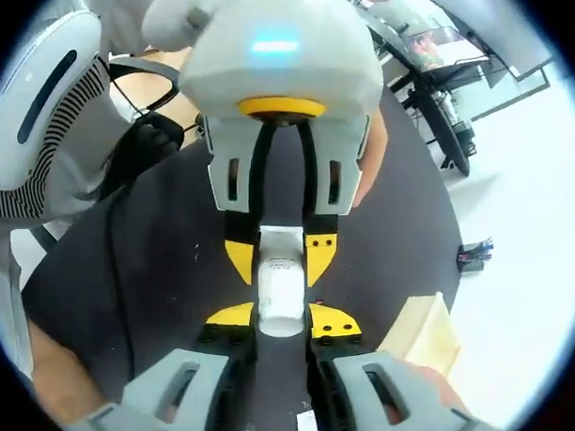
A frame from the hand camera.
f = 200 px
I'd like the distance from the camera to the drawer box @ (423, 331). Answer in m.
0.157 m

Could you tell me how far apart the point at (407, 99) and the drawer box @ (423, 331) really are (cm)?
103.2 cm

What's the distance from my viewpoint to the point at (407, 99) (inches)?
29.3 in

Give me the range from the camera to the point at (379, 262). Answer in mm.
273 mm

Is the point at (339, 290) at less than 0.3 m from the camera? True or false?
True

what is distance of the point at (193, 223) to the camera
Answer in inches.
6.9 in

